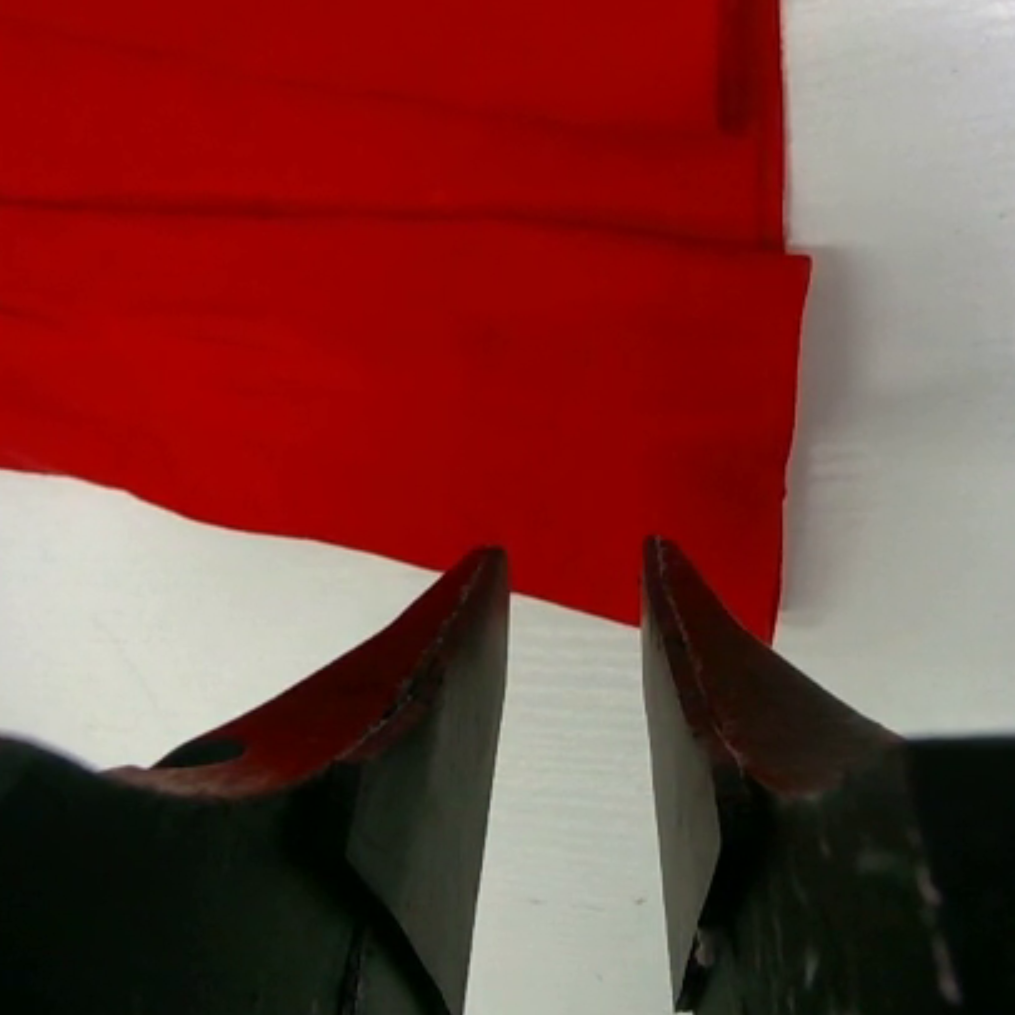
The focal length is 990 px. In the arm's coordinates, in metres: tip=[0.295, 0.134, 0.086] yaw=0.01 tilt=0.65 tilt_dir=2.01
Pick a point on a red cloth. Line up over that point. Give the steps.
Red cloth: pixel (283, 181)
Where the gripper would land: (666, 452)
Gap right in the image ≈ -0.082 m
Gap up in the image ≈ 0.054 m
Image right, in the arm's axes = (cos(yaw), sin(yaw)) = (cos(0.01), sin(0.01)) = (1.000, 0.010)
Image up, in the arm's axes = (-sin(yaw), cos(yaw)) = (-0.010, 1.000)
Move = gap right × image right + gap up × image up = -0.082 × (1.000, 0.010) + 0.054 × (-0.010, 1.000) = (-0.083, 0.053) m
Goal = tip + move = (0.295, 0.134) + (-0.083, 0.053) = (0.212, 0.187) m
Distance to move = √((-0.083)² + 0.053²) = 0.098 m
Lined up already (within 0.02 m)? 0.098 ≥ 0.02, so no
